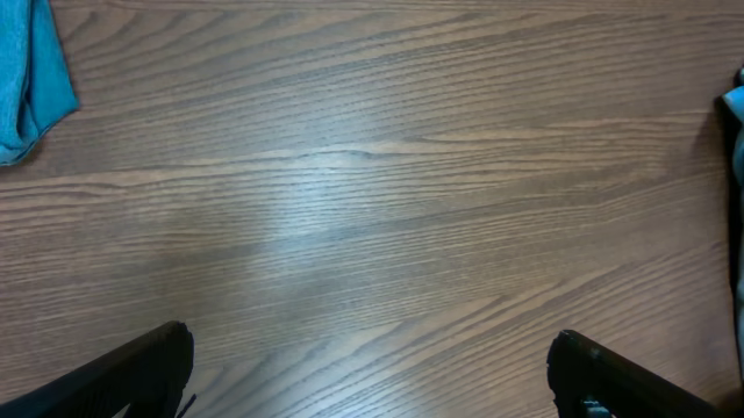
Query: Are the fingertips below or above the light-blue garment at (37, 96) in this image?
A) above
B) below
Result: B
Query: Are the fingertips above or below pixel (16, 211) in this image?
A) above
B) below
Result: B
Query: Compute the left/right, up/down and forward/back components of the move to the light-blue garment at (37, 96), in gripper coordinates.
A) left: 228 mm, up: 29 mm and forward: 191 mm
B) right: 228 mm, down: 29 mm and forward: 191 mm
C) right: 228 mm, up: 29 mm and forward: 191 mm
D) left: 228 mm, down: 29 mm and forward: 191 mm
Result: A
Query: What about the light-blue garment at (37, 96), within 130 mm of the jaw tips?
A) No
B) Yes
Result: A
